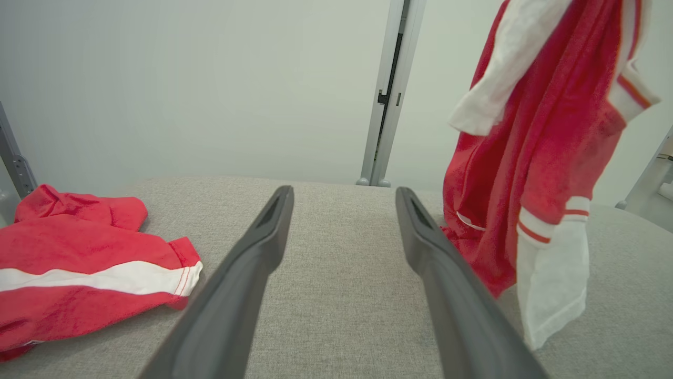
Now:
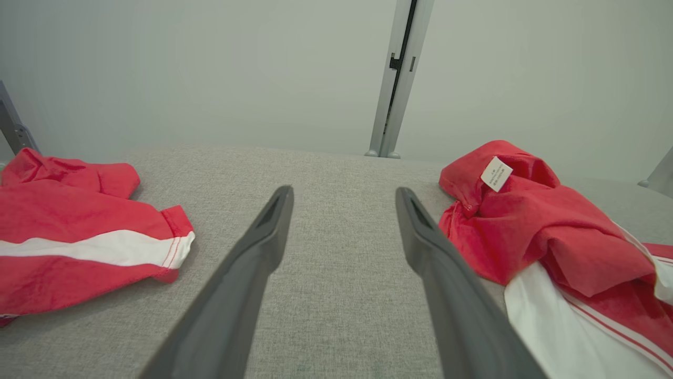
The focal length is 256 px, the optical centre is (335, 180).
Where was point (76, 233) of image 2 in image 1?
[91, 264]
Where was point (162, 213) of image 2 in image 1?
[170, 245]
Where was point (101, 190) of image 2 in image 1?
[112, 223]
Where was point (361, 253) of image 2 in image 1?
[355, 278]
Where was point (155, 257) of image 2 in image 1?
[168, 286]
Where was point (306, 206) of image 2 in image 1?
[303, 235]
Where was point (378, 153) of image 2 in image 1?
[369, 182]
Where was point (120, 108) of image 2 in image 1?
[121, 140]
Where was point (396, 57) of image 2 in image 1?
[383, 93]
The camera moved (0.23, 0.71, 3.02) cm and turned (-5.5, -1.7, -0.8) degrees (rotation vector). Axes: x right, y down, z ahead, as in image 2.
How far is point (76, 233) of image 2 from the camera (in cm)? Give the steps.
Same point in image 1: (91, 264)
Lens distortion: too large to triangulate
Depth by eye ~ 20.4 cm
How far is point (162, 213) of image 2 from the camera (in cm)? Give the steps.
Same point in image 1: (170, 245)
Lens distortion: small
Without the rotation = (170, 245) rotated by (5.5, 1.7, 0.8) degrees = (183, 216)
Parallax in x = 183 - 162 = 21 px
Pixels from centre = 183 - 335 = -152 px
Depth = (focal length * move right - pixels from centre * move ahead) / parallax = (256 * 0.23 - (-152) * 3.02) / 21 = (58.88 - (-459.04)) / 21 = 517.92 / 21 = 24.7 cm
